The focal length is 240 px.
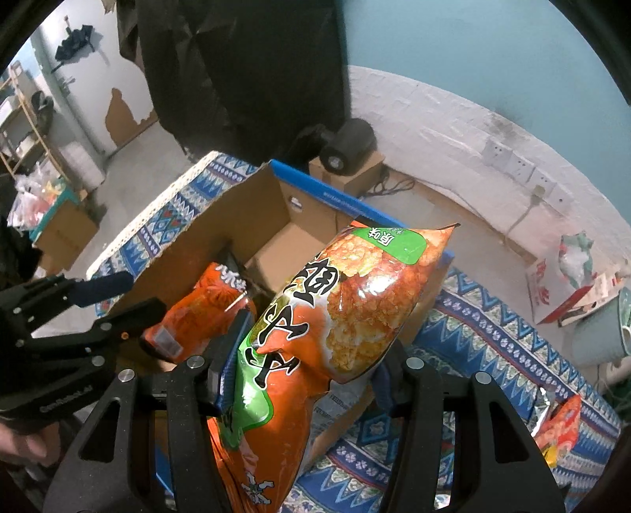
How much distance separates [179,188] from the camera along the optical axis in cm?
44.2

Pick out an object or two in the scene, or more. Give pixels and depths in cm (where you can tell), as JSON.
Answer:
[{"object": "crinkled silver foil wrapper", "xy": [546, 401]}, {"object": "orange bag", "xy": [335, 316], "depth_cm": 8.2}, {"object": "small orange snack packet", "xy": [560, 426]}]

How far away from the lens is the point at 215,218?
25.4 cm

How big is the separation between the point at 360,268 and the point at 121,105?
8.243 ft

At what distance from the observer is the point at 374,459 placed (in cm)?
17.1

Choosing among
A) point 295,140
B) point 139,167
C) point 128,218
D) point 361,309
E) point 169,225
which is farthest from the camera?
point 139,167

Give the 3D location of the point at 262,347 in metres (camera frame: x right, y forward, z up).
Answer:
(-0.016, 0.084, -0.034)

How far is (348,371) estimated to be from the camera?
0.079 metres

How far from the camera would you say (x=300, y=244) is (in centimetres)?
33.5

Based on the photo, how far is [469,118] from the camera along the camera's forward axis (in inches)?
19.72

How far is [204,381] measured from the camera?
7.1 cm

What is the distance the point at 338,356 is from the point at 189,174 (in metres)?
0.505

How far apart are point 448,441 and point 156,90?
934mm

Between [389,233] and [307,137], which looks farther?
[307,137]

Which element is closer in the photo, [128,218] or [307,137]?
[307,137]

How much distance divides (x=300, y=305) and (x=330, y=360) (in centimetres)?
2.3

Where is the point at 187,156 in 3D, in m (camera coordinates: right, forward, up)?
(-0.630, 1.116, 0.526)

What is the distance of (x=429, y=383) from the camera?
63 millimetres
